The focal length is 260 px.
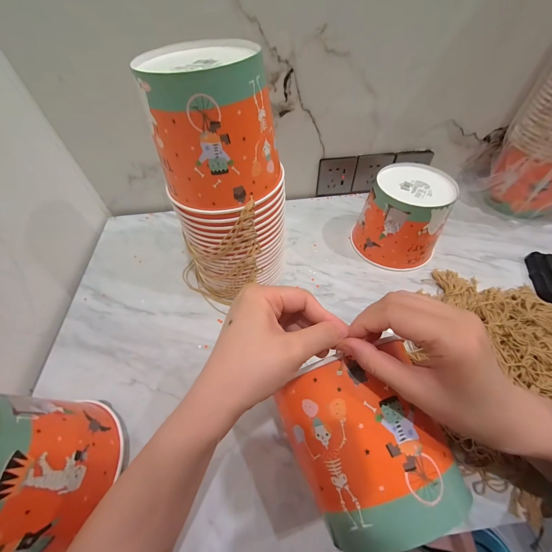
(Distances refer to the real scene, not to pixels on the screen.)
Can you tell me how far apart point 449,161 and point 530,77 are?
172 mm

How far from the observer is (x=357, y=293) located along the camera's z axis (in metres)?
0.461

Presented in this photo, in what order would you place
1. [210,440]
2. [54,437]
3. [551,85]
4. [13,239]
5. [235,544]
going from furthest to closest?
[551,85] → [13,239] → [235,544] → [54,437] → [210,440]

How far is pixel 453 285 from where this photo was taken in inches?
17.84

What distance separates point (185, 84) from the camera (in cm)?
22.4

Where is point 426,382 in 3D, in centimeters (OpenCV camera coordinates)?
(10.5, 7.4, 17.8)

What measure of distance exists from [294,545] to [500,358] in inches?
12.98

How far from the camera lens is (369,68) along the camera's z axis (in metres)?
0.451

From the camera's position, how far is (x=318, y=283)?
476mm

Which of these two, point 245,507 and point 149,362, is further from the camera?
point 149,362

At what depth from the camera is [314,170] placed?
58.8 centimetres

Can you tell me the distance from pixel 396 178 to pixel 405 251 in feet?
0.428

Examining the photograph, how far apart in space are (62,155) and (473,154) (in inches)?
34.34

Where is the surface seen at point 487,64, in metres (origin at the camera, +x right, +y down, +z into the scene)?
(0.387, -0.387, 0.468)

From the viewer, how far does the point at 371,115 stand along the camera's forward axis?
0.510 meters

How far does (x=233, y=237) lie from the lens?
34.2cm

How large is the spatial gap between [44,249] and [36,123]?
0.701 ft

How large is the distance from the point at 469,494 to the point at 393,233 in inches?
13.59

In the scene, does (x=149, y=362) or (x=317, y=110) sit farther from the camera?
(x=317, y=110)

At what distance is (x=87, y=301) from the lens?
466 millimetres

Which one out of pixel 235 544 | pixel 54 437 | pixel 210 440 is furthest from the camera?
pixel 235 544

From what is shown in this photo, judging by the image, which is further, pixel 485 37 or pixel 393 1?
pixel 485 37

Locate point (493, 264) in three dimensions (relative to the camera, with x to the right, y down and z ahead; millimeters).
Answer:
(420, -22, 494)
